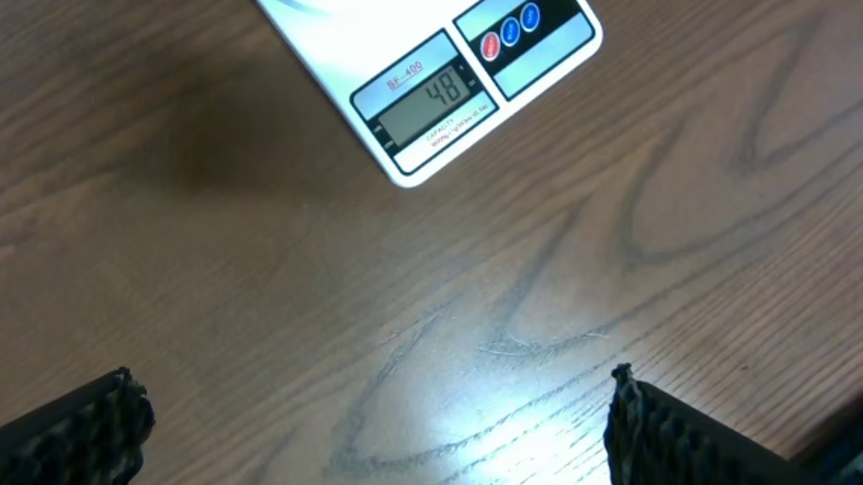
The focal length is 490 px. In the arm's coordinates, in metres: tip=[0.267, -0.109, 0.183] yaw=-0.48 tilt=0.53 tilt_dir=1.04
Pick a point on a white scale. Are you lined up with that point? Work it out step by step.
White scale: pixel (434, 43)
Spot straight below the gripper: (368, 318)
Gap right in the picture: about 0.034 m
Gap up in the picture: about 0.154 m
Picture right, in the arm's axes = (cos(yaw), sin(yaw)) = (cos(-0.48), sin(-0.48)) = (0.887, -0.462)
Picture up, in the arm's axes = (-sin(yaw), cos(yaw)) = (0.462, 0.887)
Move = gap right * picture right + gap up * picture up = 0.034 * (0.887, -0.462) + 0.154 * (0.462, 0.887) = (0.101, 0.121) m
New position = tip + move = (0.267, -0.109) + (0.101, 0.121) = (0.368, 0.012) m
Distance to move = sqrt(0.101^2 + 0.121^2) = 0.158 m
Lined up (within 0.02 m)? 0.158 >= 0.02, so no
